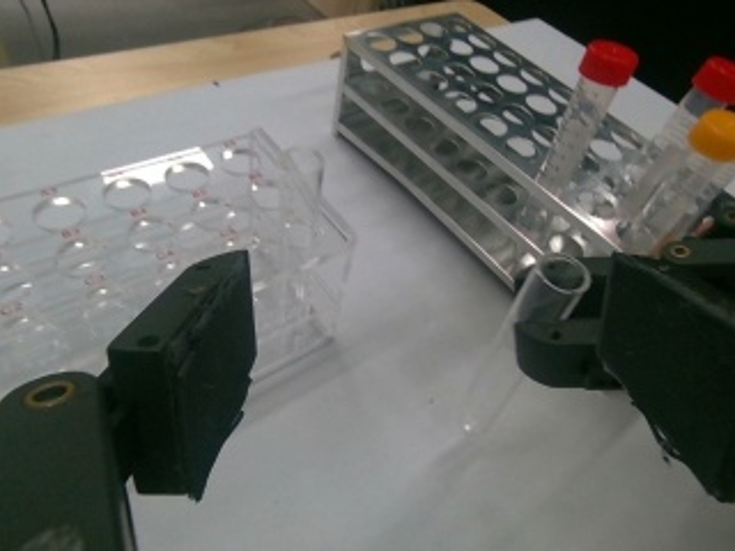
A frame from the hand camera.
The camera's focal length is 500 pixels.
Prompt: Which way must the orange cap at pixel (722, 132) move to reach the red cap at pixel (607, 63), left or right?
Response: Left

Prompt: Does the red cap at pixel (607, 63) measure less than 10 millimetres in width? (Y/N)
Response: N

